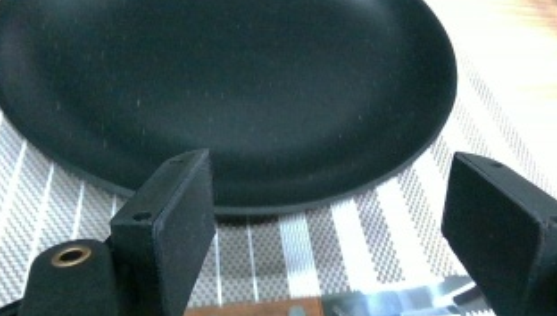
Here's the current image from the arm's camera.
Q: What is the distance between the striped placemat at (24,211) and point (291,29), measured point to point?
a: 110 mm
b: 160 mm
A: b
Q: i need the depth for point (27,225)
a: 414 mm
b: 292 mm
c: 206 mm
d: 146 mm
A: d
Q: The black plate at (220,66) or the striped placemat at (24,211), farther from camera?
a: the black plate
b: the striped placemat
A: a
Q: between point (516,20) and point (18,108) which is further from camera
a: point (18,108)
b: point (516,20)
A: b
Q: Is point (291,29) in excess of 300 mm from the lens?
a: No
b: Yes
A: a
